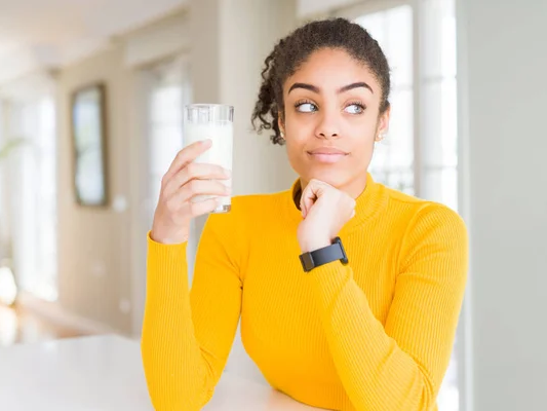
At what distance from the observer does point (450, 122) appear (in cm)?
322

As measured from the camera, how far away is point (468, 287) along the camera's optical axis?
2957 mm

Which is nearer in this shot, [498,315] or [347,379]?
[347,379]

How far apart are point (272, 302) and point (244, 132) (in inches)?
121

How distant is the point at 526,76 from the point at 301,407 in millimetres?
1997

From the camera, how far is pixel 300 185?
1.36m

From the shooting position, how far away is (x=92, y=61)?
6688mm

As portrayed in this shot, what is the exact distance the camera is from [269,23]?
14.2ft

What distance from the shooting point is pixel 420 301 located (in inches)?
42.6

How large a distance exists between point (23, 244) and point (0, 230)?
0.58 meters

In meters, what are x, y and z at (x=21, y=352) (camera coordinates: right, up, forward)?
(-0.58, -0.34, 1.57)

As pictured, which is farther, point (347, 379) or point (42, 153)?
point (42, 153)

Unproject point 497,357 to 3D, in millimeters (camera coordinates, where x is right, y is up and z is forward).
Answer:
(924, -626, 2864)

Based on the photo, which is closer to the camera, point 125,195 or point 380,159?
point 380,159

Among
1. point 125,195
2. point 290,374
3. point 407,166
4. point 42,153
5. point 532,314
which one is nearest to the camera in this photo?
point 290,374

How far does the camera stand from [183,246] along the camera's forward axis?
1.12 m

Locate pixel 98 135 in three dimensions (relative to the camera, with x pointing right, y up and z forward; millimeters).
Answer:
(-1658, 664, 6505)

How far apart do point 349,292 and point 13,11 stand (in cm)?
542

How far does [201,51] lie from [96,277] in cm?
305

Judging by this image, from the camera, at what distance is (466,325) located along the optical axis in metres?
2.99

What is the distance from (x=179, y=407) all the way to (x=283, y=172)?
126 inches

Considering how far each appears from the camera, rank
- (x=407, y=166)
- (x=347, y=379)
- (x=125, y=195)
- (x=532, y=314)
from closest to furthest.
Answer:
(x=347, y=379) → (x=532, y=314) → (x=407, y=166) → (x=125, y=195)

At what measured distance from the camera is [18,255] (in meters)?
8.52
